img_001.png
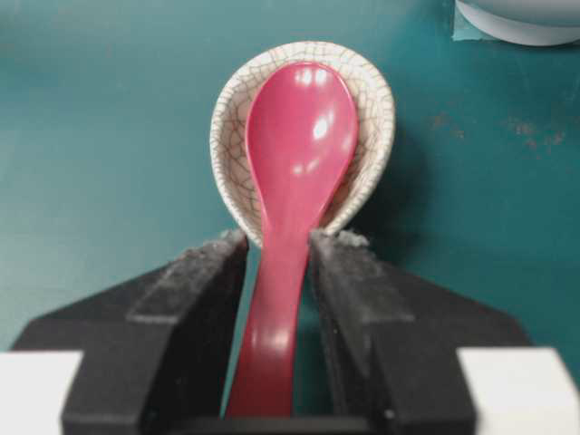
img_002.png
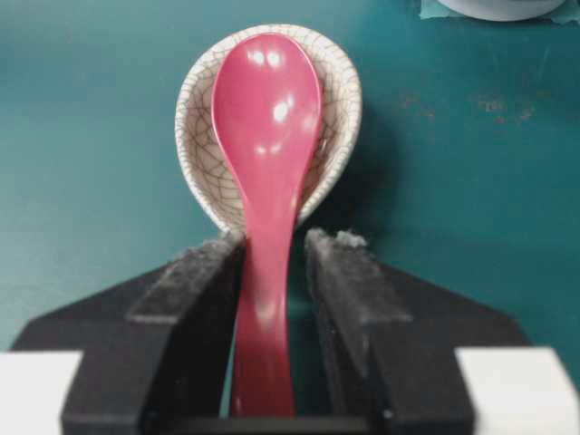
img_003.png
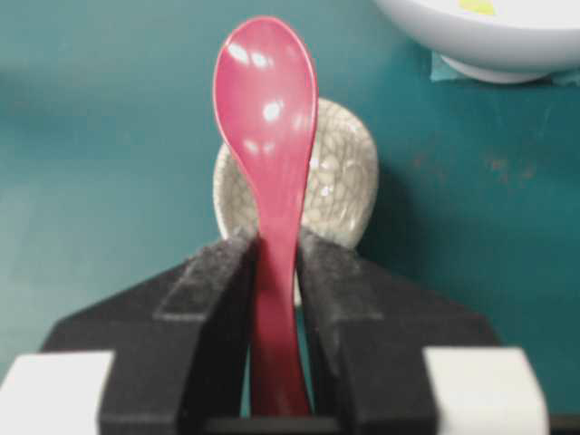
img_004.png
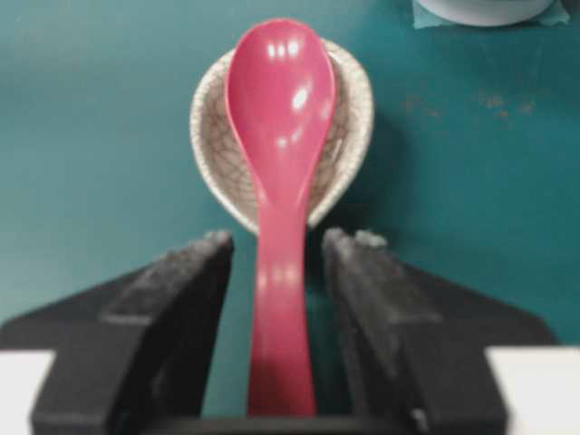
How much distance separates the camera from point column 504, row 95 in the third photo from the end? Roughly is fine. around 224 mm
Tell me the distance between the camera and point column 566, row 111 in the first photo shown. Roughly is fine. around 226 mm
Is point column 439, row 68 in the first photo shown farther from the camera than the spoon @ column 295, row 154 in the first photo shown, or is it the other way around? point column 439, row 68 in the first photo shown
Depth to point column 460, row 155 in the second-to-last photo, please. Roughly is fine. around 249 mm
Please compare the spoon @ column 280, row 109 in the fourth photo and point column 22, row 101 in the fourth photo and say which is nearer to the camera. the spoon @ column 280, row 109 in the fourth photo
